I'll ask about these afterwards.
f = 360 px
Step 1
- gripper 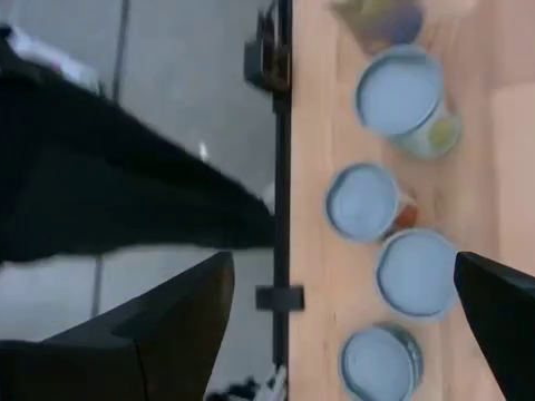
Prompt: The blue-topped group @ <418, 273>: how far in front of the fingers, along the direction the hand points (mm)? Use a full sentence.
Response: The fingertips would draw even with the blue-topped group @ <418, 273> after a forward move of 116 mm.

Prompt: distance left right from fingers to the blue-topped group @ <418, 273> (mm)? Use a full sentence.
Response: For the fingers to line up with the blue-topped group @ <418, 273>, the hand should shift 59 mm right.

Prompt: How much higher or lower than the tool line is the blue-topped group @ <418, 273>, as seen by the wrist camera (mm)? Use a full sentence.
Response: In the gripper frame, the blue-topped group @ <418, 273>'s up/down displacement from the approach line is 74 mm down.

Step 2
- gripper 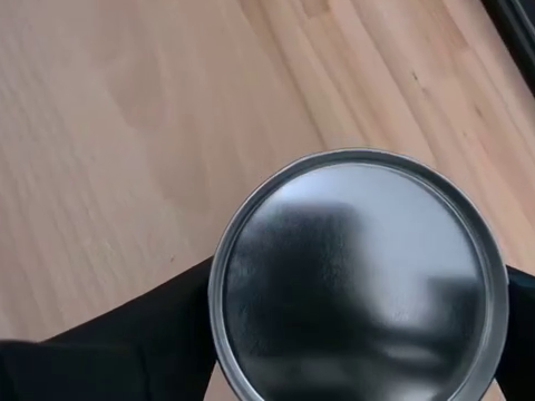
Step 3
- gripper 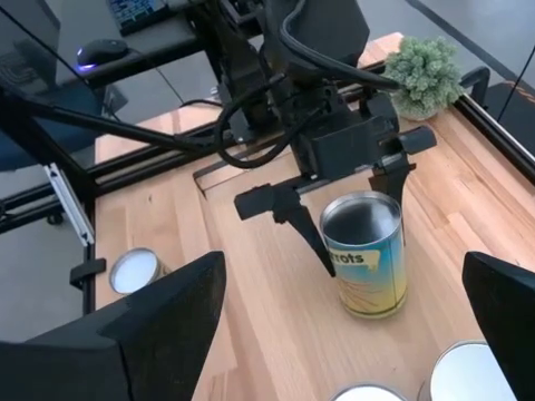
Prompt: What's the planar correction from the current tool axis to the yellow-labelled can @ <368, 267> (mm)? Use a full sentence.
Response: The gripper is lined up with the yellow-labelled can @ <368, 267> once it moves 35 mm right and 107 mm down.

